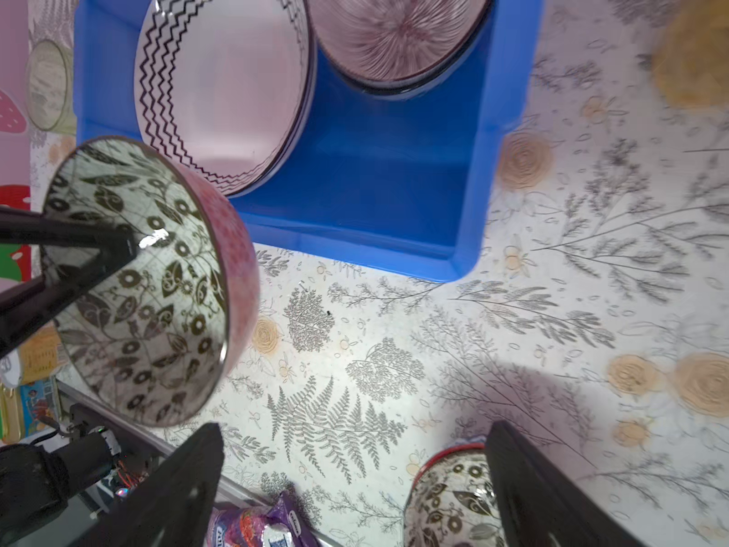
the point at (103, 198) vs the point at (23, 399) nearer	the point at (103, 198)
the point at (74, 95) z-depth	27 cm
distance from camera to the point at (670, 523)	22 cm
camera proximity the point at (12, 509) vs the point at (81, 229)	the point at (81, 229)
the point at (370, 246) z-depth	18 cm
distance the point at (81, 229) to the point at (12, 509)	41 cm
